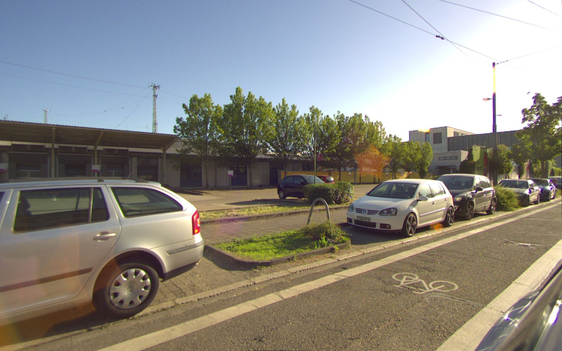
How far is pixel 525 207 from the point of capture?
1427cm

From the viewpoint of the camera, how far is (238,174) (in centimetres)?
3555

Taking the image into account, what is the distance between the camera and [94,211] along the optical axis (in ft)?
9.85

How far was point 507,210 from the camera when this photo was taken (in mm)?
13018

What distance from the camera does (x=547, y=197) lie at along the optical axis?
66.6ft

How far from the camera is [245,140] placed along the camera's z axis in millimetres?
33645

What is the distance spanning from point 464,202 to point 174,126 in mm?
24581

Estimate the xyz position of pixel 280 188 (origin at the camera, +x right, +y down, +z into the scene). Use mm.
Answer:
(173, 968, 17492)

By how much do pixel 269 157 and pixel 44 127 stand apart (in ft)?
70.3

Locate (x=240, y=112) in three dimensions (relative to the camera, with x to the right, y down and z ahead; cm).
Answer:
(-400, -630, 3177)

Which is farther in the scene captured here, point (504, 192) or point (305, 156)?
point (305, 156)

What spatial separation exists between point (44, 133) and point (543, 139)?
40.1 m

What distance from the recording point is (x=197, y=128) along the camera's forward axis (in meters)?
28.4

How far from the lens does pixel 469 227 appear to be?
28.5 ft

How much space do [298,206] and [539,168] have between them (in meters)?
36.2

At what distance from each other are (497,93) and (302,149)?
21.7 m

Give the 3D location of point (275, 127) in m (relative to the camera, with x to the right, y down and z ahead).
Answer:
(-0.18, -4.68, 31.79)

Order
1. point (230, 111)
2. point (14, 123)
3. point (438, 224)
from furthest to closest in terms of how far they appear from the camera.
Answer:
point (230, 111), point (14, 123), point (438, 224)

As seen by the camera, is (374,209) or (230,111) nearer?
(374,209)

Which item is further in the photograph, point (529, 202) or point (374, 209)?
point (529, 202)

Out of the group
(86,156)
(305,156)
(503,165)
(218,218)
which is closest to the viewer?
(218,218)

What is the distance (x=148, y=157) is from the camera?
29074 mm

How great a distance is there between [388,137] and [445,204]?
44.4 metres
